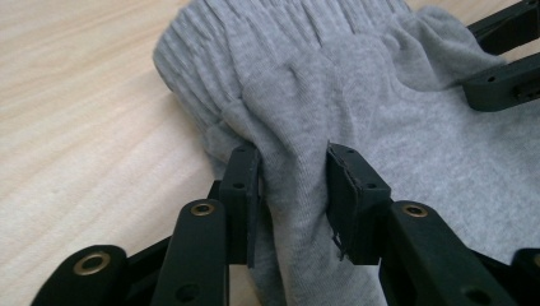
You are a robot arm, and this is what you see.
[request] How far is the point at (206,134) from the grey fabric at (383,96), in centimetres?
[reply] 9.2
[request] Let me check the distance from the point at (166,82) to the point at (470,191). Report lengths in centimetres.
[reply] 15.1
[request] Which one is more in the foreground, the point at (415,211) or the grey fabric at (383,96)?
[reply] point at (415,211)
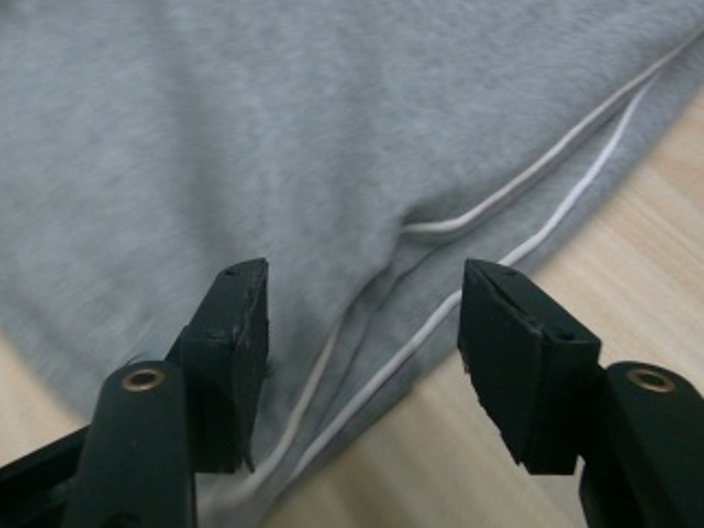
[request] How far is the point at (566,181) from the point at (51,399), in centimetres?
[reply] 16.1
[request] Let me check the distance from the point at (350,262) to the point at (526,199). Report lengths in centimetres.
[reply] 5.9
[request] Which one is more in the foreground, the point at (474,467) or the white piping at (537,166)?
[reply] point at (474,467)
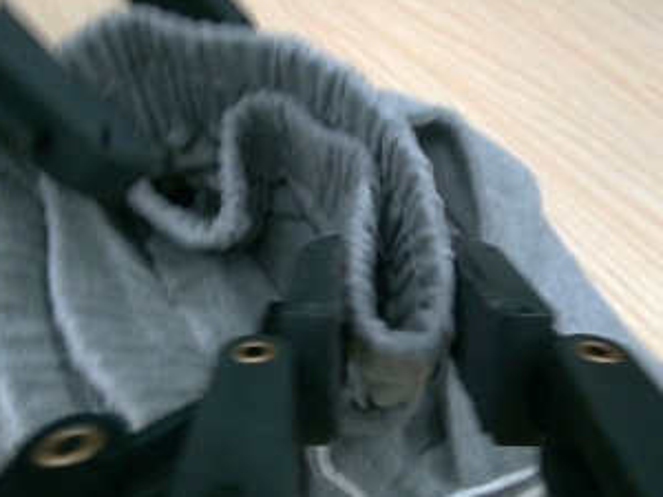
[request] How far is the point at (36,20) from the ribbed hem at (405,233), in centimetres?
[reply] 28.4
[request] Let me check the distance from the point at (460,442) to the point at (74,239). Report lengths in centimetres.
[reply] 11.6
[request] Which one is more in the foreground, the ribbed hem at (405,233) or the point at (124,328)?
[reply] ribbed hem at (405,233)
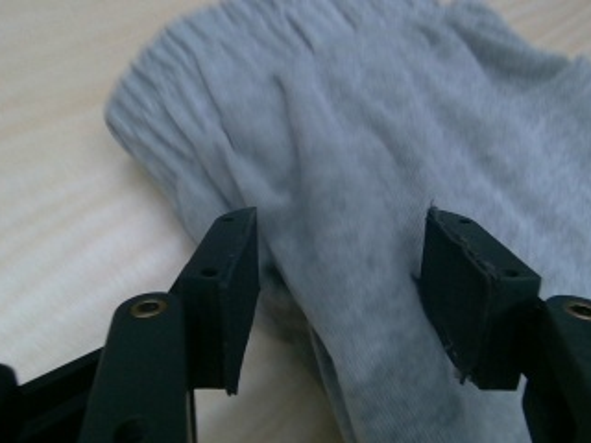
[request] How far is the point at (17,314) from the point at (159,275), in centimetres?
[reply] 4.4
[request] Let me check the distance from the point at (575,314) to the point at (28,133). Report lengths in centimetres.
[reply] 18.8
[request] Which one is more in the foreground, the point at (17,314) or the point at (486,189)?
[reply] point at (17,314)
